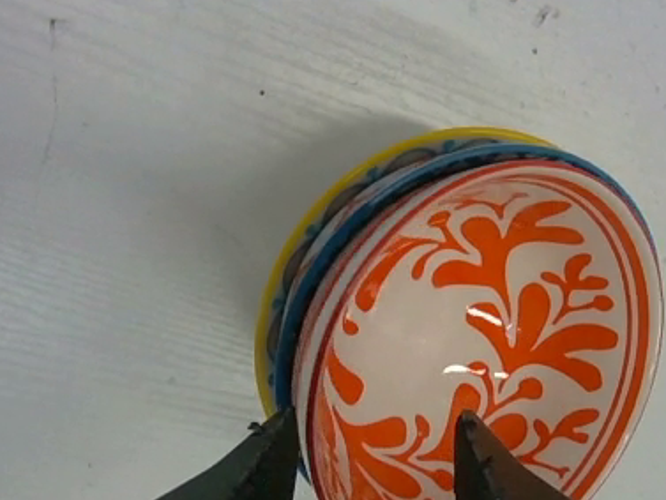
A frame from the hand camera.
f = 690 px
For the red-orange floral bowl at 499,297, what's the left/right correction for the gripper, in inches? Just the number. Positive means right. 1.5
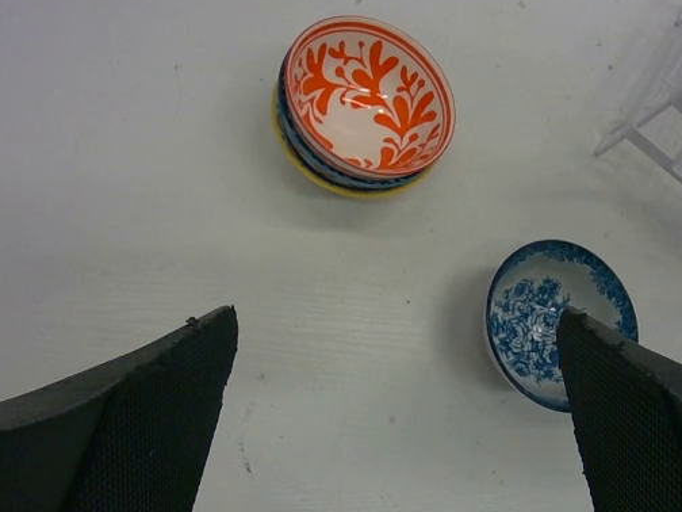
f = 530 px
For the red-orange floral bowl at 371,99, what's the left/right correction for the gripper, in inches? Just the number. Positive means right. -1.0
